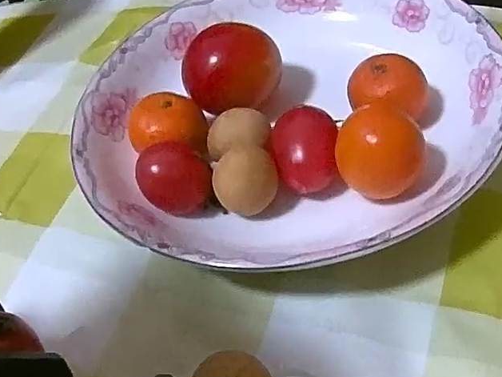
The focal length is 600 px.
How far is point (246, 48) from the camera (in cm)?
23.7
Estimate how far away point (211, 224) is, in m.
0.229
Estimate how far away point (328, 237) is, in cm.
21.3
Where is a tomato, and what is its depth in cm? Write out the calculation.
Pixel: (229, 60)
Opposite edges: (181, 74), (281, 59)
Span in pixels = sqrt((281 - 181)^2 + (74 - 59)^2) = 101 px
True span ≈ 4.3 cm
Distance from the camera = focal length * true span / span in pixels = 600 * 4.3 / 101 = 25.5 cm
